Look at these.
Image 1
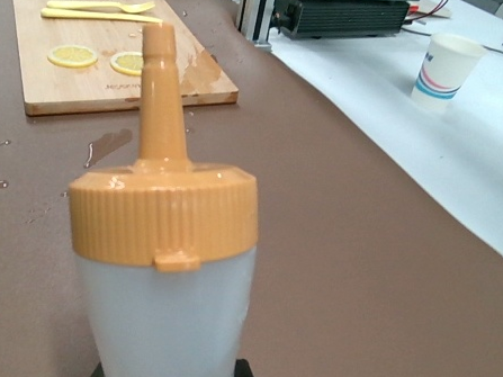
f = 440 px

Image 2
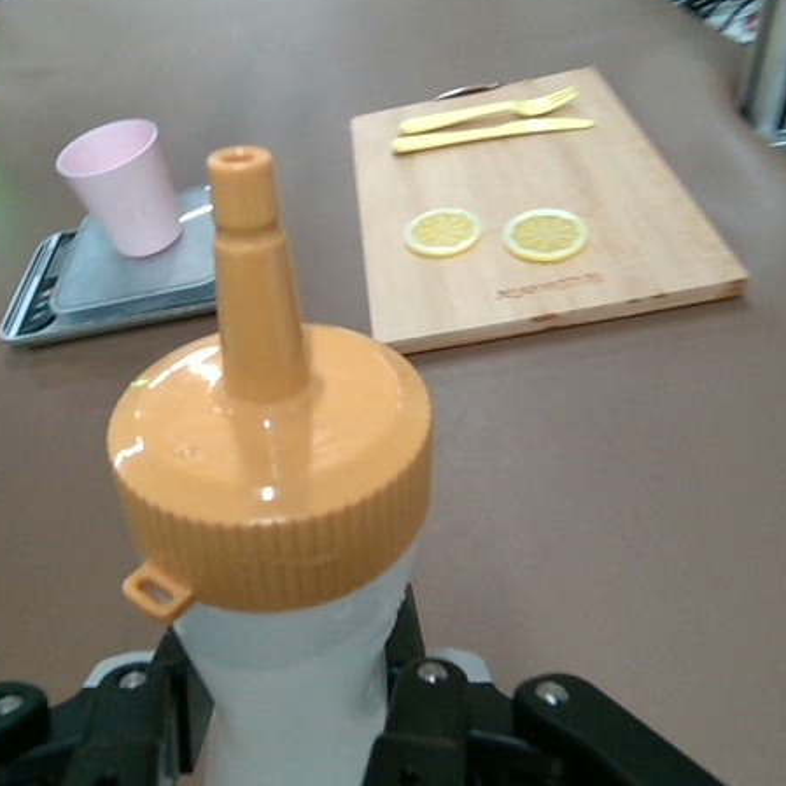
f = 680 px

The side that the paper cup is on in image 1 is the right.
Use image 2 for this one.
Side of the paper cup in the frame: left.
